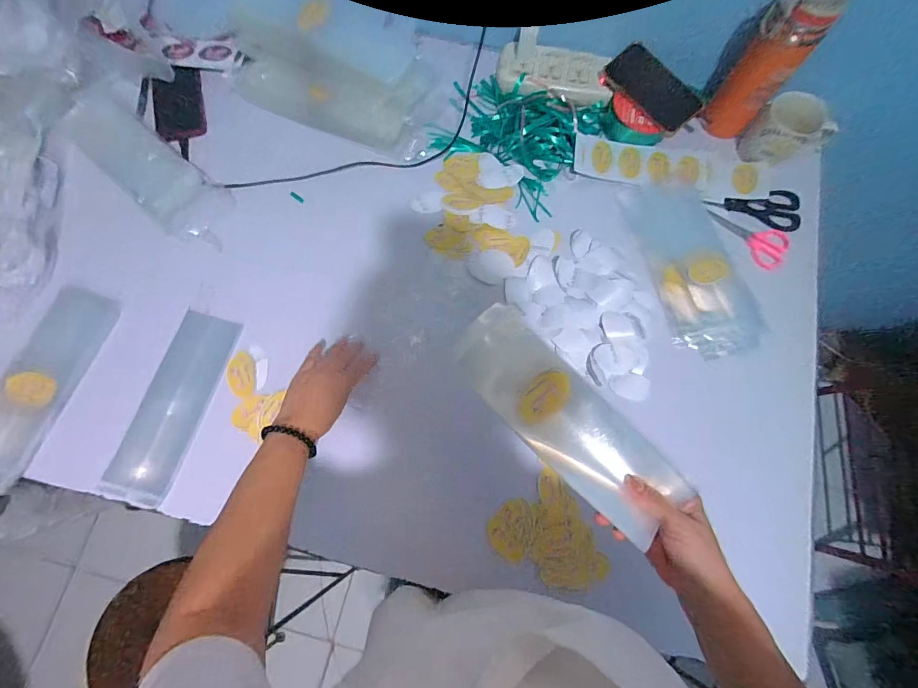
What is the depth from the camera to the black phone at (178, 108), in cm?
69.7
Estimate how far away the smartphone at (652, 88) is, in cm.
67.5
